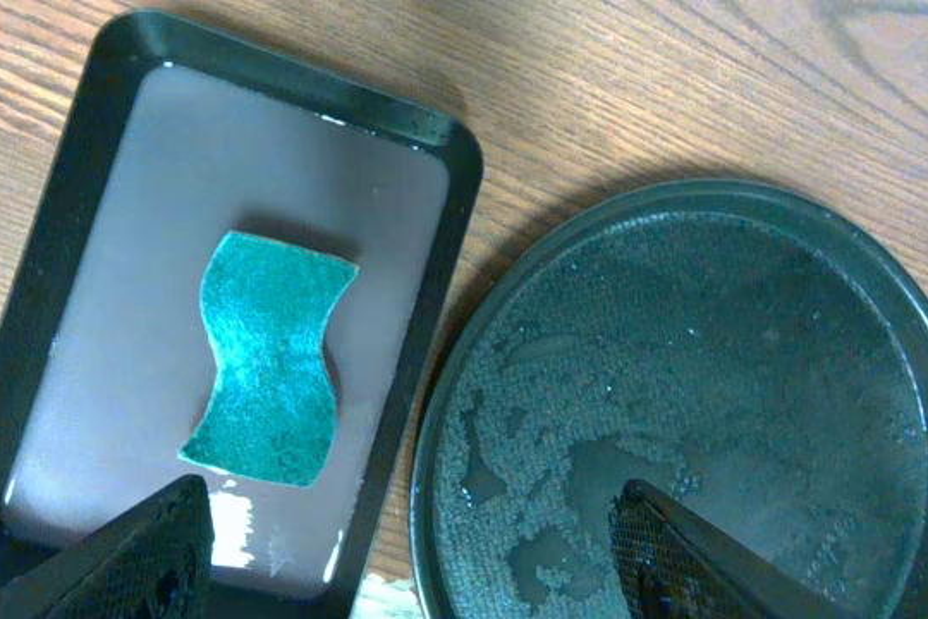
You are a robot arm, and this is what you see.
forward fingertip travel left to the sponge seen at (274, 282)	17.7 centimeters
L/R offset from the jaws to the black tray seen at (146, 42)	left 13.0 centimeters
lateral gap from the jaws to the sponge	left 6.6 centimeters
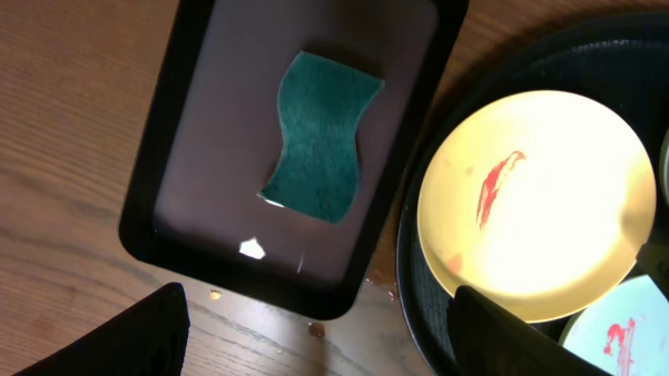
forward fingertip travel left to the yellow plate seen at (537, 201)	18.7 centimeters
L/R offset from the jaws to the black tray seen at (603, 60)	right 22.4 centimeters
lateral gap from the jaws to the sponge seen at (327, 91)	right 0.7 centimeters
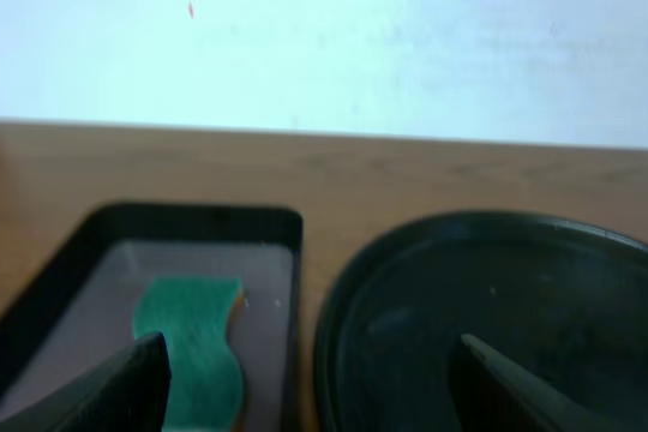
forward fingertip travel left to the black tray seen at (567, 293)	19.2 centimeters
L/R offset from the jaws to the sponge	left 8.5 centimeters
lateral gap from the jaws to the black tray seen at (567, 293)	right 21.5 centimeters
